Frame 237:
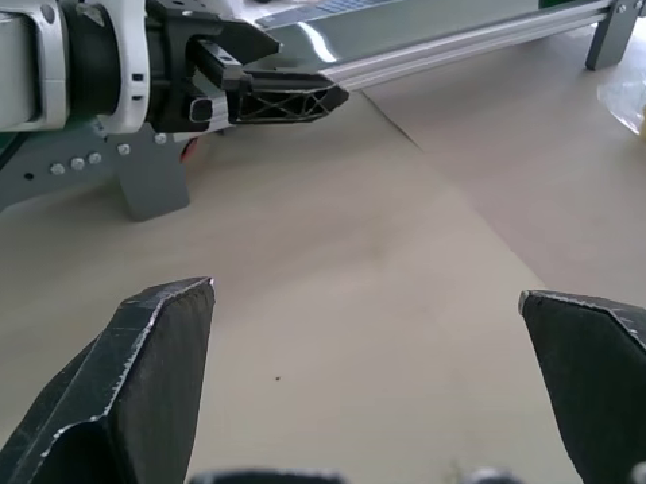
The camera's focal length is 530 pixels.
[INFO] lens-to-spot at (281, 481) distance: 0.05 m.
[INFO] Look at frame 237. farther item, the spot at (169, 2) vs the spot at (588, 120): The spot at (588, 120).
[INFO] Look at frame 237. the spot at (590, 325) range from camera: 0.08 m.
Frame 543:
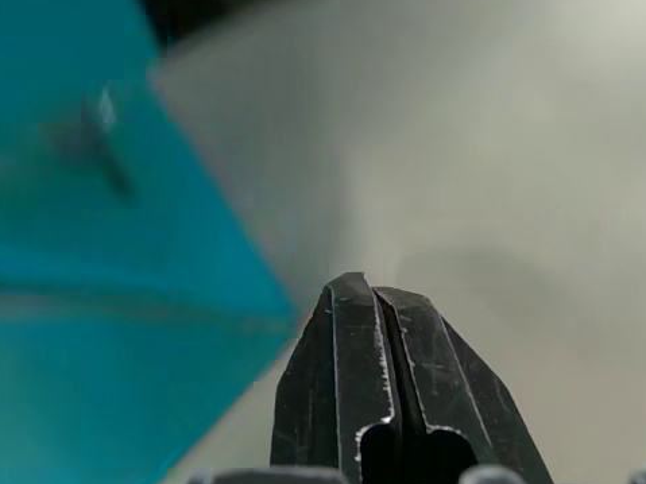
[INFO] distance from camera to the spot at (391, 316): 0.08 m.
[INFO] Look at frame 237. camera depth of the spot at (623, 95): 0.43 m.
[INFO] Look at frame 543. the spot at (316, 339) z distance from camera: 0.07 m.
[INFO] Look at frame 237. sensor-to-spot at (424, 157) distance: 0.40 m.
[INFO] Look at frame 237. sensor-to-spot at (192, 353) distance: 0.09 m.
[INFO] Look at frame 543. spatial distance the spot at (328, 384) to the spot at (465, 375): 0.02 m.
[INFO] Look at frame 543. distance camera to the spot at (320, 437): 0.06 m.
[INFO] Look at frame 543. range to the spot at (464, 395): 0.06 m.
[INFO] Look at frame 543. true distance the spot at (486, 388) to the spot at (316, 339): 0.02 m.
